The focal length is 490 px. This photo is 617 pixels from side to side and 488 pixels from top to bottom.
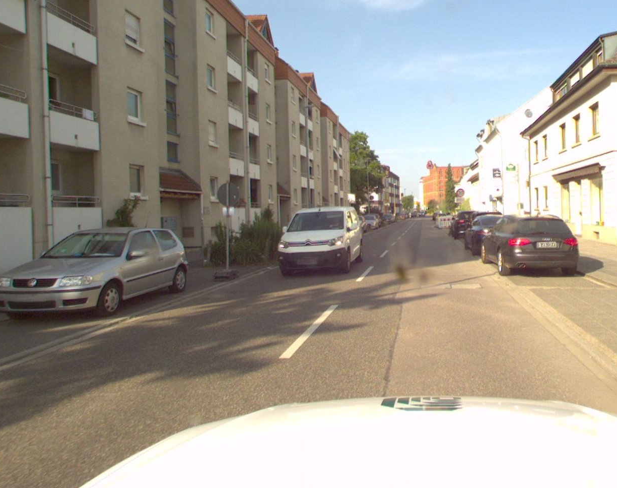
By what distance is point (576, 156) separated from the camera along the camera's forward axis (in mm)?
21672

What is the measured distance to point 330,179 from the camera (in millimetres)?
55677

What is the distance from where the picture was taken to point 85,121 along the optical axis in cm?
1823

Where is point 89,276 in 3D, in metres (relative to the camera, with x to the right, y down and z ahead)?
(-3.26, 0.46, 8.61)

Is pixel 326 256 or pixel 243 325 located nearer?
pixel 243 325

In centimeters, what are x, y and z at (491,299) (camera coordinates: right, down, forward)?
(315, 95, 795)

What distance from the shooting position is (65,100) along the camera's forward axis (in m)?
18.1

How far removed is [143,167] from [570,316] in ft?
56.8

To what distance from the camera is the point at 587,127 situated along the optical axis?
19890 millimetres

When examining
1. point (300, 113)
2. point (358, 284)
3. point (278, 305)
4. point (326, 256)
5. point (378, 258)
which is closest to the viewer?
point (278, 305)

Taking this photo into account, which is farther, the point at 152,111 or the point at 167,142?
the point at 167,142

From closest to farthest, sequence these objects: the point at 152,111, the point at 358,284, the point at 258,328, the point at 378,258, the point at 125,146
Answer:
1. the point at 258,328
2. the point at 358,284
3. the point at 378,258
4. the point at 125,146
5. the point at 152,111

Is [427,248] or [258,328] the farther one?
[427,248]

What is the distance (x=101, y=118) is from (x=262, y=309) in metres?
12.2

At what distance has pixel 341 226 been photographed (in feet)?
47.7

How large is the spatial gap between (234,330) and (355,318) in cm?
164

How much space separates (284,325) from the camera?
7.10 meters

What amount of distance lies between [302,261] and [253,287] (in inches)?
69.7

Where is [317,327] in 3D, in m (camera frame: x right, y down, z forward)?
(0.19, 1.10, 6.78)

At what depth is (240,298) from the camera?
1006 centimetres

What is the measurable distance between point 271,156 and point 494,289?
90.9ft

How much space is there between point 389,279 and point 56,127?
430 inches

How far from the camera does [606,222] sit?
18242 mm
